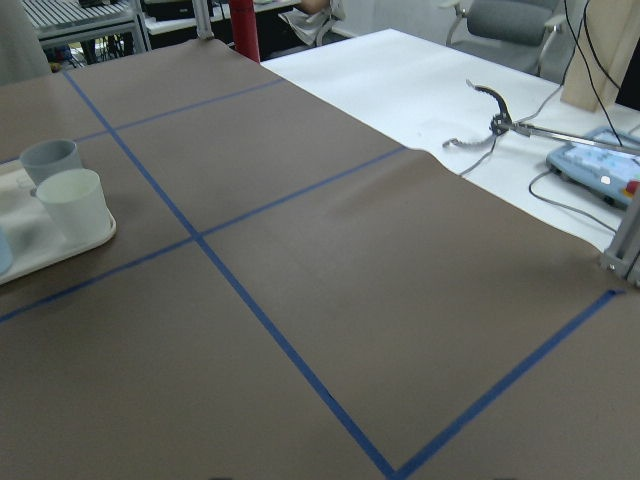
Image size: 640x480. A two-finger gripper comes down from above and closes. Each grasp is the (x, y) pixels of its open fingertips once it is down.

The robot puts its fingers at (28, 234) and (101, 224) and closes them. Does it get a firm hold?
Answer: No

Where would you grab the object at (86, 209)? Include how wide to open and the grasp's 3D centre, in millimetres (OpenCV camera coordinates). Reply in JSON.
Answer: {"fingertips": [[40, 215], [111, 192]], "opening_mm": 90, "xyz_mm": [-323, -46, 611]}

